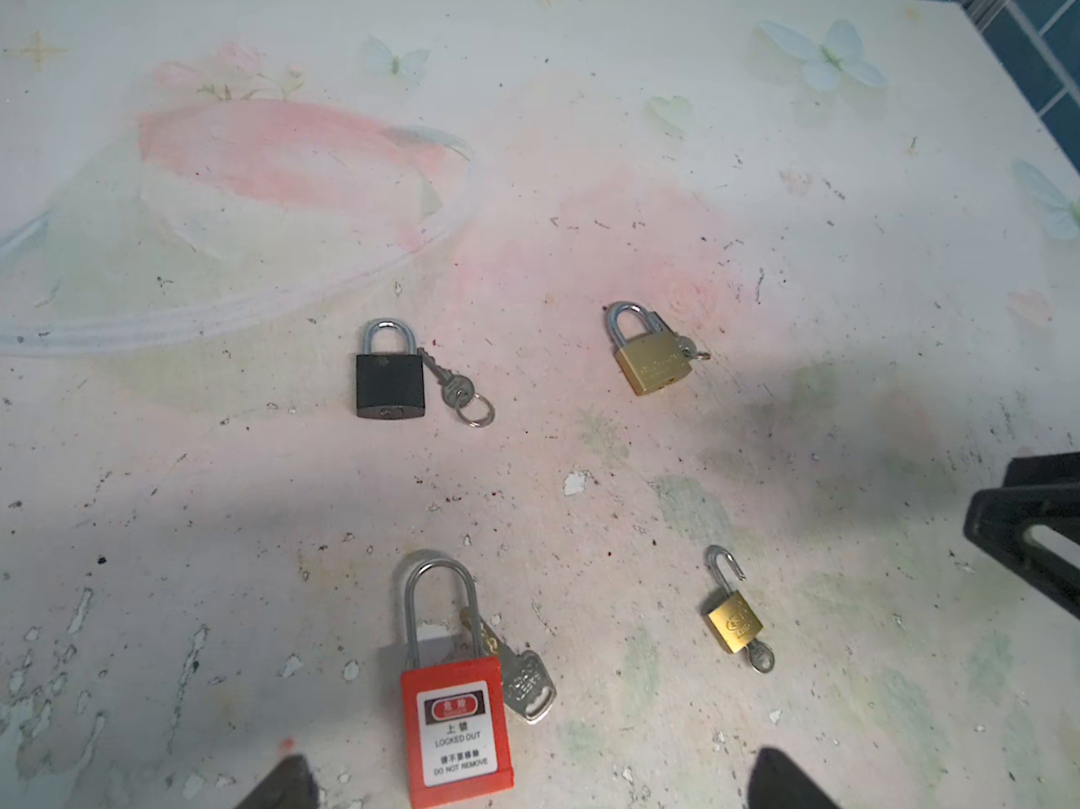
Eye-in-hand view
**Question:** If some code reports x(the brass padlock located at (735,623)) < x(the silver key located at (529,684)) for this photo, which way across the image, right or left, does its x-axis run?
A: left B: right
**Answer:** A: left

**Question:** Suppose a hand passes sideways just in front of the lens, blocking the brass padlock located at (735,623) earlier than the red padlock located at (453,697). From which side, right or left, did it enter?
A: right B: left
**Answer:** A: right

